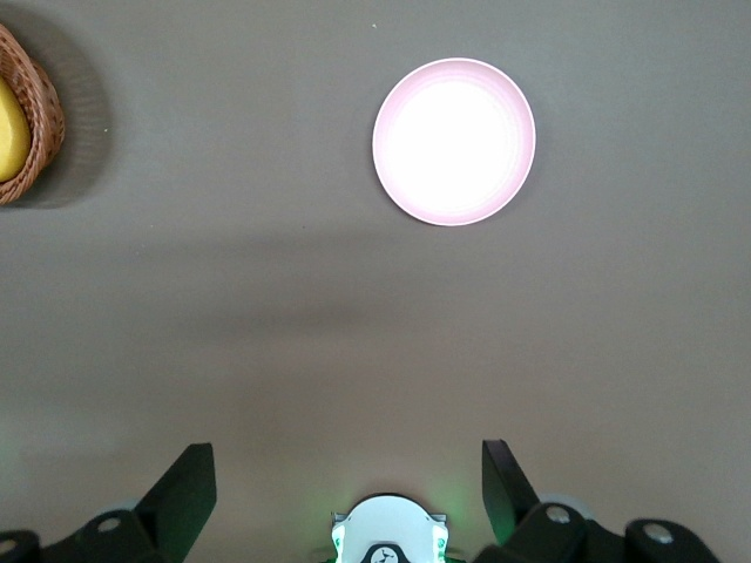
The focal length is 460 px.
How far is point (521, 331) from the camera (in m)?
0.635
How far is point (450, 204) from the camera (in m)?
0.584
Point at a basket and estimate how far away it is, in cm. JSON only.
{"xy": [29, 82], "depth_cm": 52.0}
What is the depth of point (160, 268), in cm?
64.3
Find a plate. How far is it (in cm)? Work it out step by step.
Location: (454, 123)
Endpoints: (394, 201), (513, 82)
Size in pixels = sqrt((513 - 394)**2 + (201 - 82)**2) = 168 px
Physical size ~ 19.9 cm
Depth = focal length * physical size / size in pixels = 460 * 19.9 / 168 = 54.5 cm
